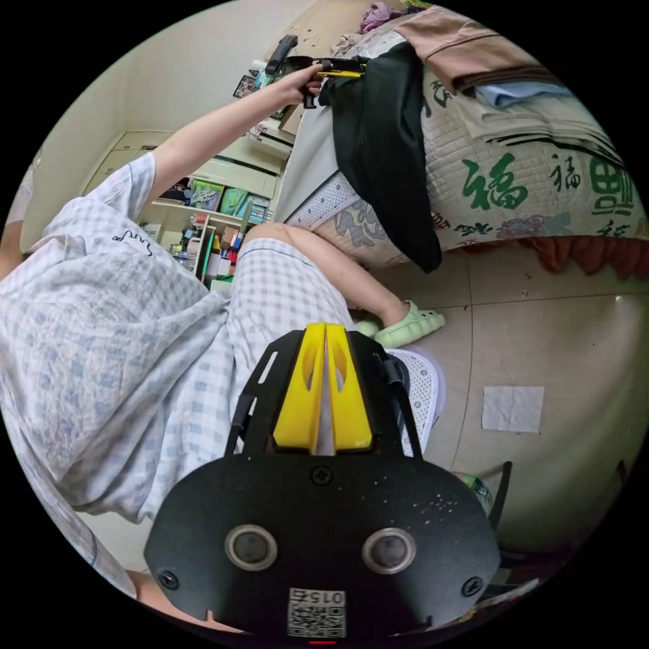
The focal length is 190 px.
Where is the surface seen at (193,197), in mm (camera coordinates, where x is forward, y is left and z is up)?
(1868, 1821, 1803)

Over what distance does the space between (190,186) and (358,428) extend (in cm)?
327.5

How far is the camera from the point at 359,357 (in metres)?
0.091

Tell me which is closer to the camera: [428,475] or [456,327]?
[428,475]

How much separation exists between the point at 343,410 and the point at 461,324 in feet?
2.586

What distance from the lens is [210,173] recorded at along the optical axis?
1846 mm

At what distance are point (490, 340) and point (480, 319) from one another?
0.295 feet

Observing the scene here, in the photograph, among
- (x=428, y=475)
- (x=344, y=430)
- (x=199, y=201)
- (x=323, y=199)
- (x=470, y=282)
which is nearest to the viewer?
(x=428, y=475)

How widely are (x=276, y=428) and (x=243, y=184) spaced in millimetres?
3231

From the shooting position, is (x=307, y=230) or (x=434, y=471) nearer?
(x=434, y=471)

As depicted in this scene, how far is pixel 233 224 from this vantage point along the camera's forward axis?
2199 mm

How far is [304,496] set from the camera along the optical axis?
1.53 inches

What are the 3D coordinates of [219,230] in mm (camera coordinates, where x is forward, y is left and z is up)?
(2239, 1508, 1394)

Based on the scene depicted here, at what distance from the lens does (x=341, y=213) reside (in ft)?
1.383

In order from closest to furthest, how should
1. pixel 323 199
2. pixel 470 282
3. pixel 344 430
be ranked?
pixel 344 430 → pixel 323 199 → pixel 470 282

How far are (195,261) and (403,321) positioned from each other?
2509 millimetres

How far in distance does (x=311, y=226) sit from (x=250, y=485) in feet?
1.879

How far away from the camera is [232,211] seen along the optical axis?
87.27 inches

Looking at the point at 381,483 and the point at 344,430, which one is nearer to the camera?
the point at 381,483

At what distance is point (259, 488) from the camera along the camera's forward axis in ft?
0.130

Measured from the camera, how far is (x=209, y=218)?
6.552ft

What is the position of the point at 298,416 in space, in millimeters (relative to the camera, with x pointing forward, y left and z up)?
(67, 10, -33)

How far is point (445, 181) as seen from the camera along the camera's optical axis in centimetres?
24.0
